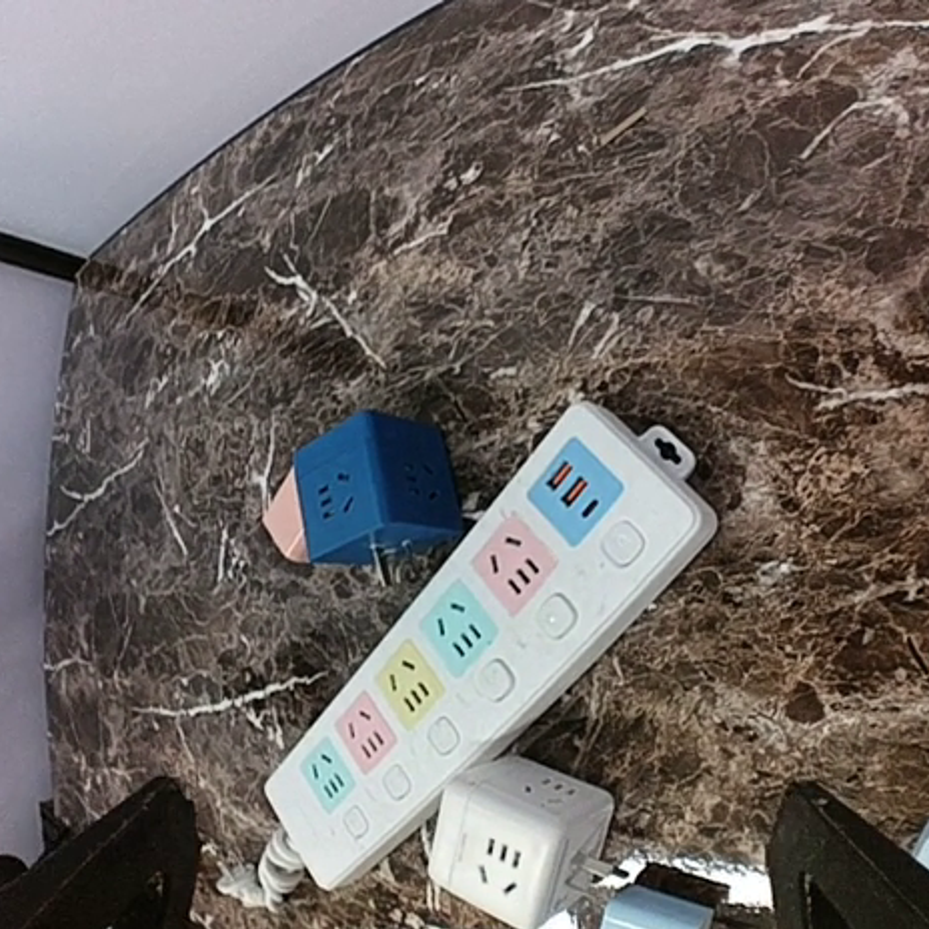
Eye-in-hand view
The white power strip seen at (597, 521) within 8.2 cm of the fingers' ends? Return a boolean.
=> False
Relative to the claw's center line in the wrist camera, how far up or down is the white adapter seen at (523, 829) (cm)? Round it.
=> 14 down
The white adapter seen at (523, 829) is to the right of the end effector, true? Return a boolean.
=> True
